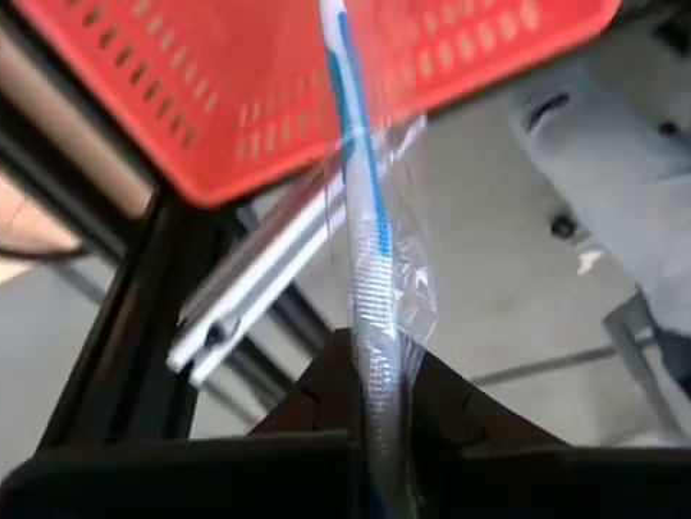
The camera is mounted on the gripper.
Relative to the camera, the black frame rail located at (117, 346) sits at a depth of 15 cm.
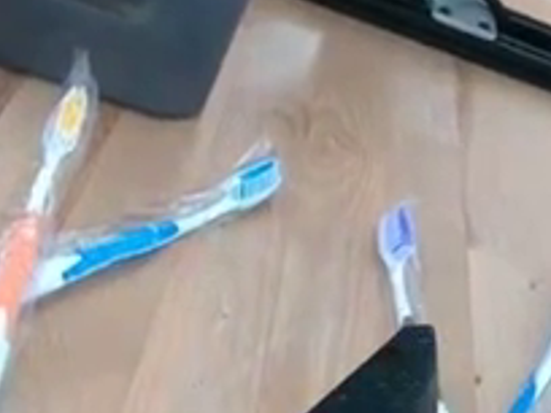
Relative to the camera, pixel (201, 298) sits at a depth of 37 cm.
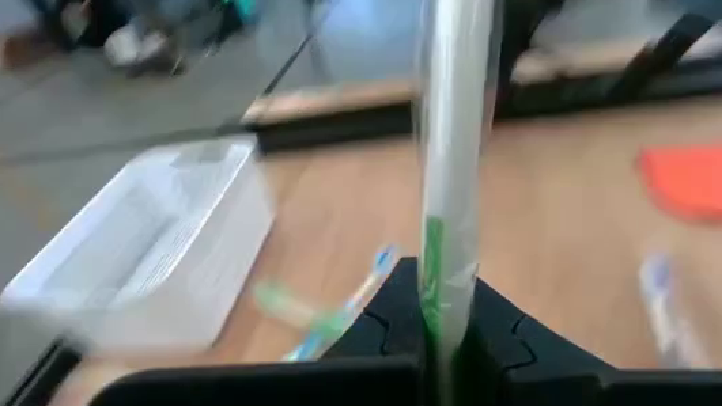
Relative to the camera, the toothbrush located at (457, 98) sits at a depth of 7 cm.
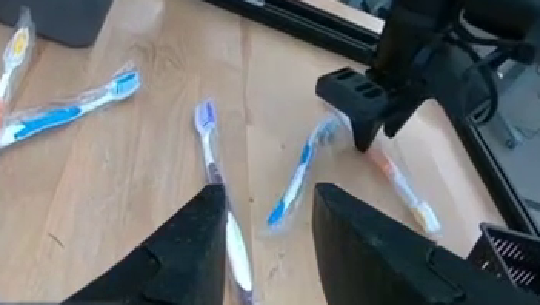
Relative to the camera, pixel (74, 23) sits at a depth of 40 cm.
